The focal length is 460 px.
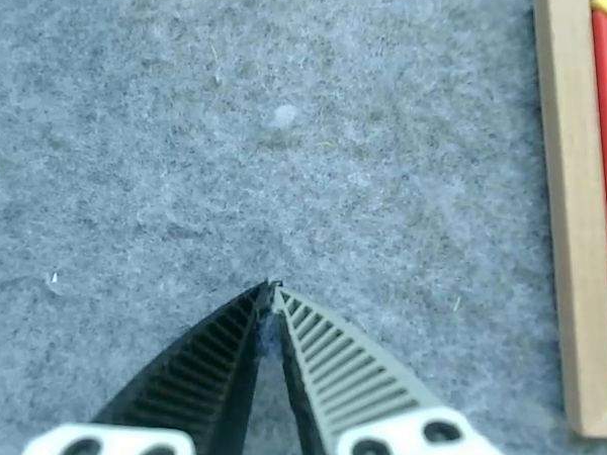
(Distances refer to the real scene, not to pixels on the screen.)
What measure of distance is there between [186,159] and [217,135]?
1.2 centimetres

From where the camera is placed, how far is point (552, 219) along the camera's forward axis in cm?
12.3

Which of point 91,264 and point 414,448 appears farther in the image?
point 91,264

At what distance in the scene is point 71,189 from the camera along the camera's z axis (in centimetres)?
14.3

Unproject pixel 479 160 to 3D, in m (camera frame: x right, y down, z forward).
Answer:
(0.049, -0.019, 0.129)

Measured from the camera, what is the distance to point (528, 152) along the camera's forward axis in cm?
12.8

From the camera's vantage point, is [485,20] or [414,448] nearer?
[414,448]

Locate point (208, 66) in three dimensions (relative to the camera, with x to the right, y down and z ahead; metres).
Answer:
(-0.029, -0.049, 0.139)

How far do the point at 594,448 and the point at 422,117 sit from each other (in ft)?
0.329

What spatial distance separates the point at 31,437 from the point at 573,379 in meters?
0.157

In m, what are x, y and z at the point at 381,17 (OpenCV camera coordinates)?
(0.023, -0.061, 0.134)

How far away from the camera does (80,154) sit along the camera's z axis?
143mm

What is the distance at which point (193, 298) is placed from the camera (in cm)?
13.6

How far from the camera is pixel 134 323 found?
5.45 inches

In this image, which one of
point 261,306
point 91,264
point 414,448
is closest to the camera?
point 414,448

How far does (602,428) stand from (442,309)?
46 mm

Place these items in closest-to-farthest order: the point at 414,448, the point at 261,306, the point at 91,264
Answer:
1. the point at 414,448
2. the point at 261,306
3. the point at 91,264

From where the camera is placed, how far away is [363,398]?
0.083 m

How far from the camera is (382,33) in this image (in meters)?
0.134

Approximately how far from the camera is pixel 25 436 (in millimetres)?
141

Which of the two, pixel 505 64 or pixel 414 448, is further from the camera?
pixel 505 64

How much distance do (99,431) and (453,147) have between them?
0.359 ft

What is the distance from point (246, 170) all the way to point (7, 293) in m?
0.086
